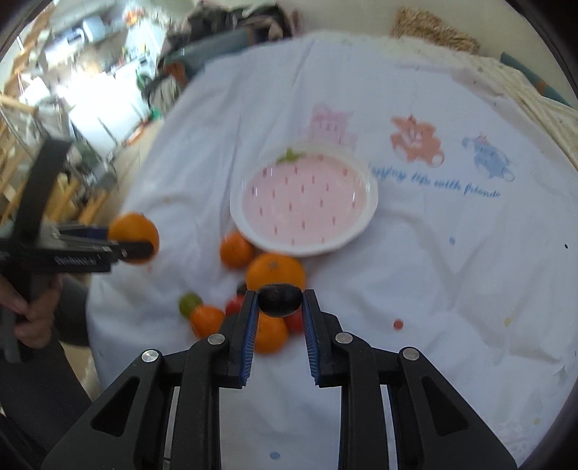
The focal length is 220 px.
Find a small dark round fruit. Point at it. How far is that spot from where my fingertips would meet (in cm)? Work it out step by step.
Where the fingertips would meet: pixel (282, 301), depth ≈ 12.9 cm
Small dark round fruit: pixel (280, 300), depth ≈ 11.6 cm
Forward = object depth − fingertip depth = 11.6 − 12.9 = -1.3 cm
Right of the fingertips ≈ -0.1 cm
Down from the fingertips ≈ -0.4 cm
Total distance = √(forward² + right² + down²) = √((-1.3)² + (-0.1)² + (-0.4)²) = 1.4 cm
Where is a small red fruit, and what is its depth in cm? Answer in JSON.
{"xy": [233, 300], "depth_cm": 22.7}
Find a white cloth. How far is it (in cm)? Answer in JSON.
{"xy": [464, 256], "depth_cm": 20.2}
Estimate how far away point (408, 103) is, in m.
0.36
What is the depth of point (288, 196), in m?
0.32
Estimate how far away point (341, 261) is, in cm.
24.5
